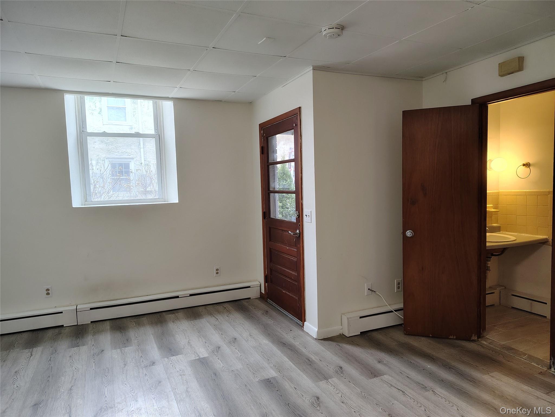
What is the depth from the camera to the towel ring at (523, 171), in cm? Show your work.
Opposite edges: (523, 162), (523, 179)
Actual size across the line of sight ≈ 17.1 cm
Size in pixels = 179 - 162 = 17 px
Focal length ≈ 380 px
Distance from the camera = focal length · actual size / size in pixels = 380 · 17.1 / 17 = 382.2 cm
